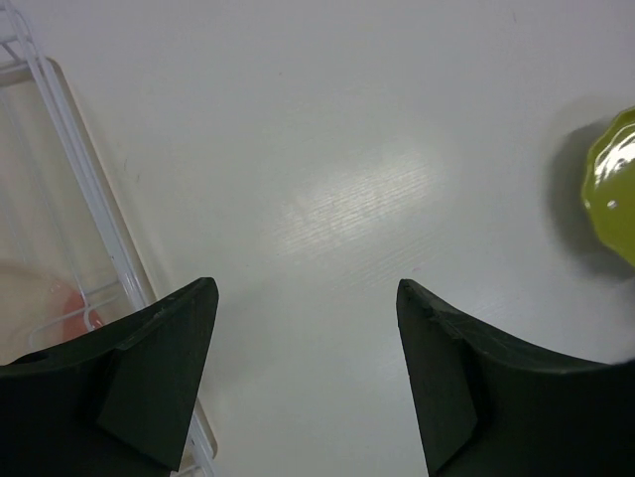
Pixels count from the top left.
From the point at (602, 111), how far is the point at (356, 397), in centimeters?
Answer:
45.1 centimeters
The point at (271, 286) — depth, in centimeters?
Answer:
39.0 centimeters
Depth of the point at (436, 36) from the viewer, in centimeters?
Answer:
43.4 centimeters
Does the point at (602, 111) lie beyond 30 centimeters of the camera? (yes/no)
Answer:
yes
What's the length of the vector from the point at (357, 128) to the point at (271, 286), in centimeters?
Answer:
18.8 centimeters
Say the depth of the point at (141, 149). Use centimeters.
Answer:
37.4 centimeters
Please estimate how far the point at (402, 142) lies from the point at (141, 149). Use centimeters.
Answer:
26.6 centimeters
